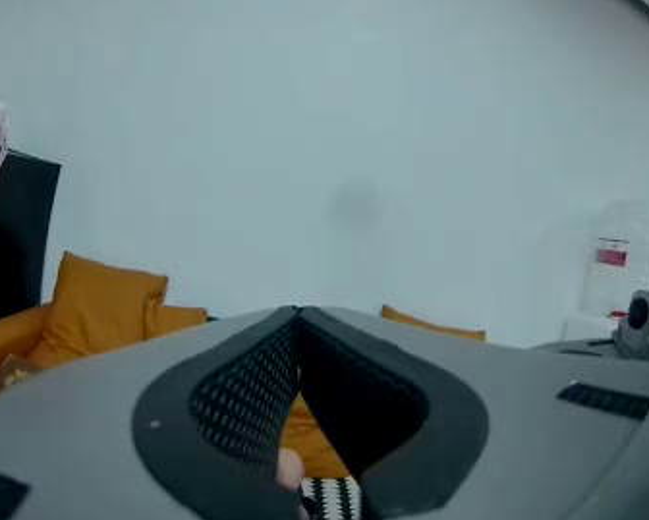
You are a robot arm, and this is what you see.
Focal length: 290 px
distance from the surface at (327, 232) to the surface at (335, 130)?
About 0.353 m
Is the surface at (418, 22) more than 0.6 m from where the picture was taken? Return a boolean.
True
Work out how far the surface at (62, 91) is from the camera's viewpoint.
About 0.749 m
